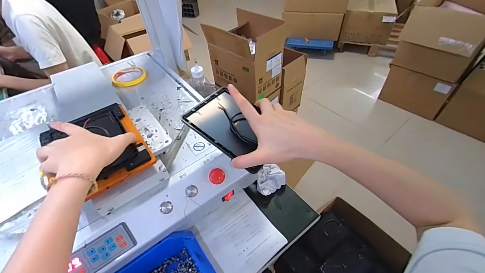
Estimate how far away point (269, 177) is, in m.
0.522
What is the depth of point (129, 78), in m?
0.648
